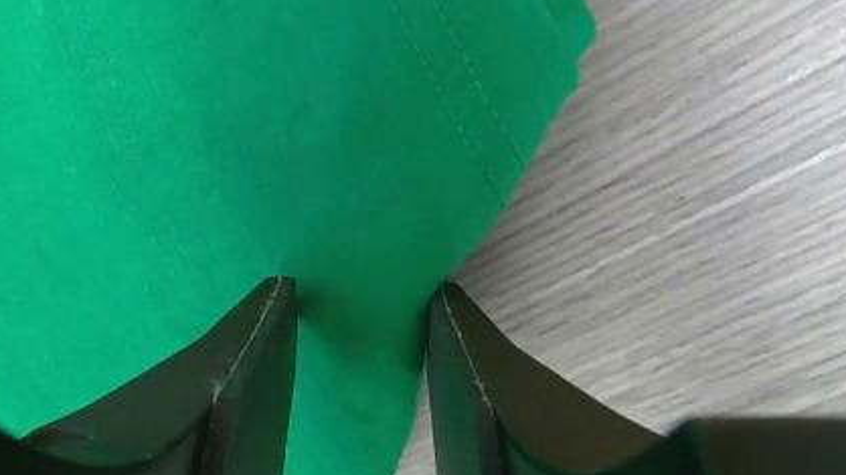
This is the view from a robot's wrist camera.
Sideways, where's the green cloth seen at (118,23) compared to the fingertips?
45 mm to the left

Please tell me the depth of the green cloth seen at (118,23) as seen from the camera.
150 mm

